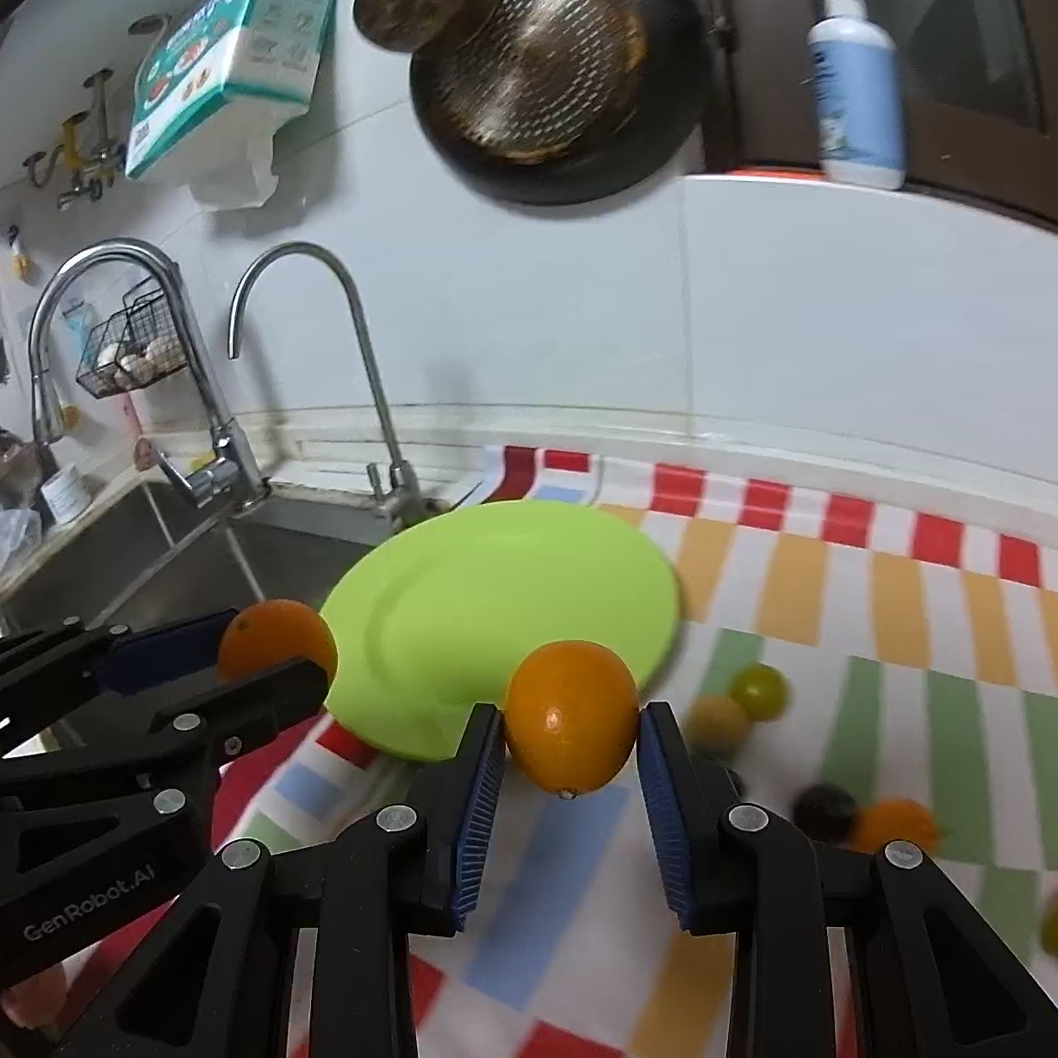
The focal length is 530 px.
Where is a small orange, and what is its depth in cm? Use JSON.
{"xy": [569, 696], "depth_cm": 11.0}
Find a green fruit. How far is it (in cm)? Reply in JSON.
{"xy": [756, 688], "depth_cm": 23.6}
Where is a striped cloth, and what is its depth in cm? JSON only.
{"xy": [1010, 684], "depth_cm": 22.6}
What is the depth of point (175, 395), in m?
0.682
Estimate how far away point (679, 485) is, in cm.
40.0
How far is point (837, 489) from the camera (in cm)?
35.6
